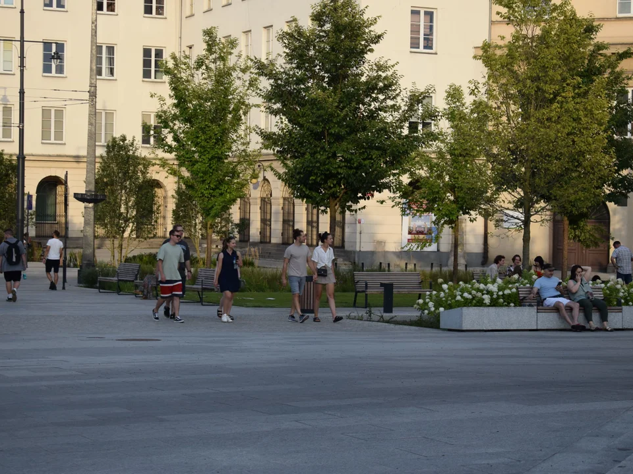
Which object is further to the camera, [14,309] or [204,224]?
[204,224]

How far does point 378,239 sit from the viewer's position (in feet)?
170

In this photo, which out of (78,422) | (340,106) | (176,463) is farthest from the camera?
(340,106)

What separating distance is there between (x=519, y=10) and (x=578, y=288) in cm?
1447

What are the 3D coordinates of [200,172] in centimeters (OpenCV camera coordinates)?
(-411, -231, 4025)

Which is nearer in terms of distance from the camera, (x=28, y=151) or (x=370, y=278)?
(x=370, y=278)

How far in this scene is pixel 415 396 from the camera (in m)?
11.1

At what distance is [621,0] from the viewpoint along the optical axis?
4930cm

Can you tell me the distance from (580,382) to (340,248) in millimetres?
40438

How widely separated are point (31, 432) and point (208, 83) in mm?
33404

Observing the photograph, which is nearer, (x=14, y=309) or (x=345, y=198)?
(x=14, y=309)

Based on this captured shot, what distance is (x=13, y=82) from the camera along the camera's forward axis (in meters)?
63.5

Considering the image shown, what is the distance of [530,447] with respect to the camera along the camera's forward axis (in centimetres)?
852

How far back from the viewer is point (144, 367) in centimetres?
1341

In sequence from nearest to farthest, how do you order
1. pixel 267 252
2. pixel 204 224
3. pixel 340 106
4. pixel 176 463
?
pixel 176 463 < pixel 340 106 < pixel 204 224 < pixel 267 252

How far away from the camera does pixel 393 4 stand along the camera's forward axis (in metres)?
51.7

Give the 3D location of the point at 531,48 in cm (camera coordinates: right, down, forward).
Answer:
(625, -550, 3312)

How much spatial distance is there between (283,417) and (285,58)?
24.8 meters

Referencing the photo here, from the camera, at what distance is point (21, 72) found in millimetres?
41504

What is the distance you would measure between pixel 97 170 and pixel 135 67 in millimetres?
17114

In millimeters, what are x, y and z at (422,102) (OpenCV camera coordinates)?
(3220, -4104, 34560)

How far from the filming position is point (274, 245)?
2284 inches

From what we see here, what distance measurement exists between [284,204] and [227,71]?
17.3 m
